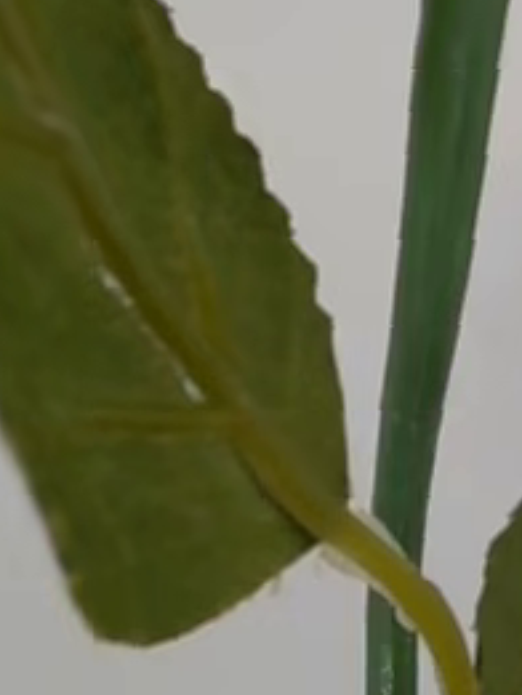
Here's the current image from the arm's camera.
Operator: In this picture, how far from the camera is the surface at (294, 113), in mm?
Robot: 276 mm
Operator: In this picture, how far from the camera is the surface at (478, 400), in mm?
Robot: 288 mm
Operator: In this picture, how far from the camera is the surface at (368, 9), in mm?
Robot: 271 mm
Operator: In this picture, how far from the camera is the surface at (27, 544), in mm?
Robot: 300 mm
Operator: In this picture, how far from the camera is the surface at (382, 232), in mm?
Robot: 281 mm
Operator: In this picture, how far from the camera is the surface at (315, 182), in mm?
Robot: 279 mm
